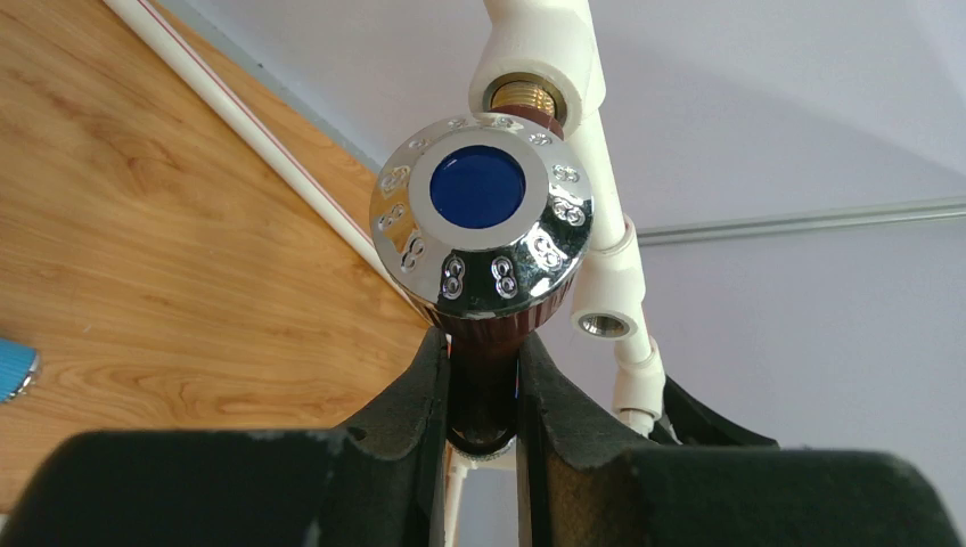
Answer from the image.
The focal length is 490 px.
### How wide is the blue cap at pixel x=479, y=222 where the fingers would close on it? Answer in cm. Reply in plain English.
Width-wise, the blue cap at pixel x=479, y=222 comes in at 1.8 cm.

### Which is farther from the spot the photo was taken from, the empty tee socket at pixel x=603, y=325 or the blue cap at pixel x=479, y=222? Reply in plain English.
Between the empty tee socket at pixel x=603, y=325 and the blue cap at pixel x=479, y=222, the more distant from the lens is the empty tee socket.

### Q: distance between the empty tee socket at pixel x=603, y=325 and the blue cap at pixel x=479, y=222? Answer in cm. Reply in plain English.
The actual distance between the empty tee socket at pixel x=603, y=325 and the blue cap at pixel x=479, y=222 is close to 20.0 cm.

